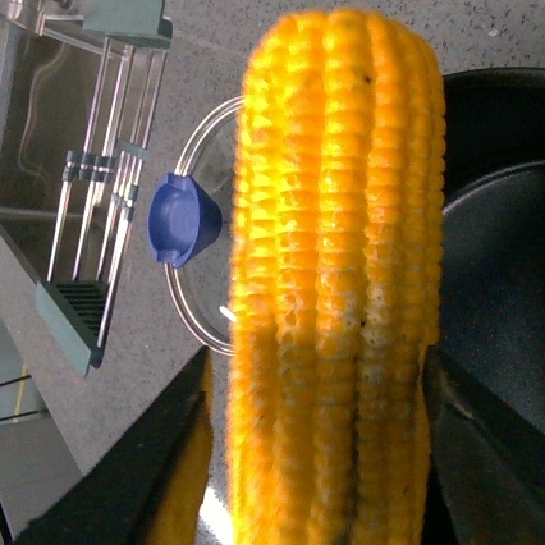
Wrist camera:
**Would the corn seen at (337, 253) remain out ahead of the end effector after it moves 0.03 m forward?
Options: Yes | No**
No

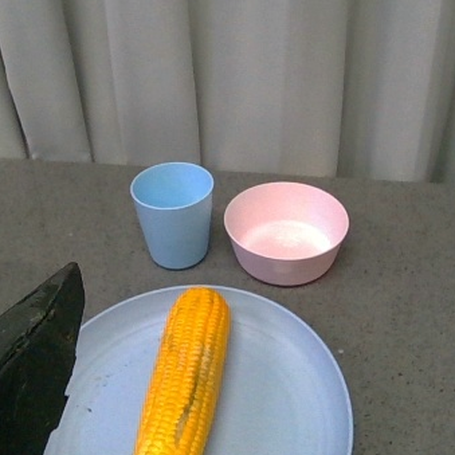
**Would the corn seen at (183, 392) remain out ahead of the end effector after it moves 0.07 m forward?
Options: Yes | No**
Yes

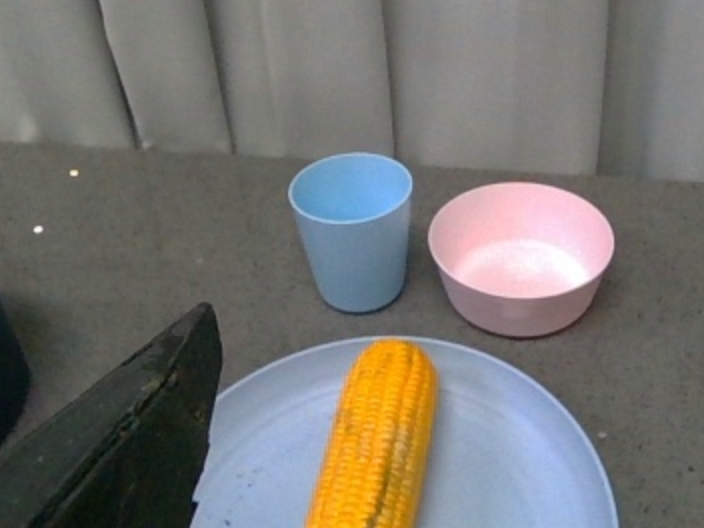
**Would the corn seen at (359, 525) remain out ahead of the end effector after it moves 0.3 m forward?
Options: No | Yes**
No

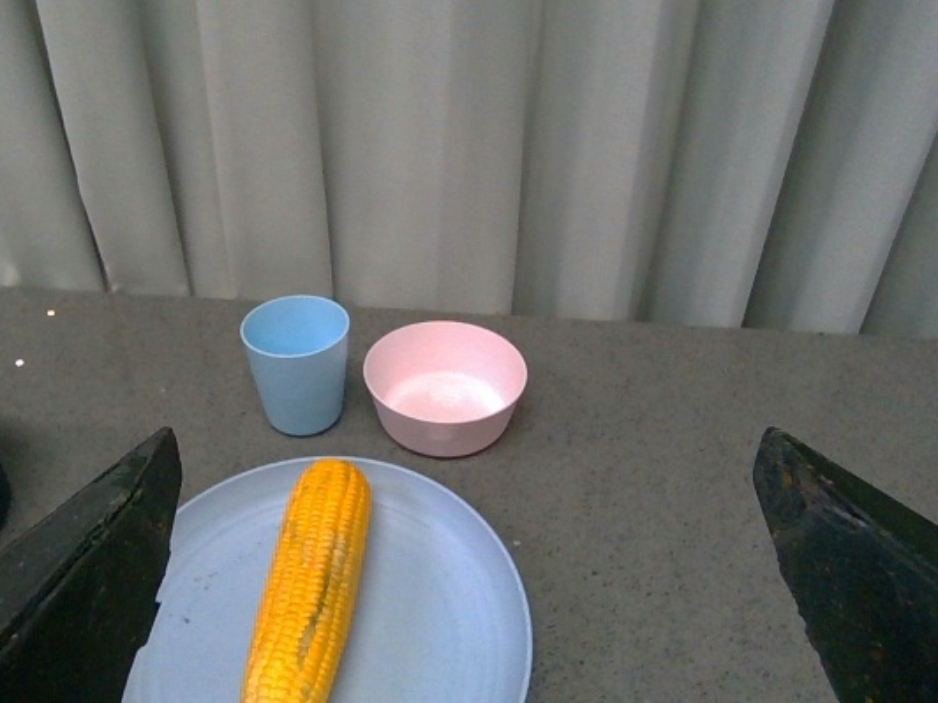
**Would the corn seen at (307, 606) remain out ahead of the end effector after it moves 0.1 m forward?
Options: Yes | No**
Yes

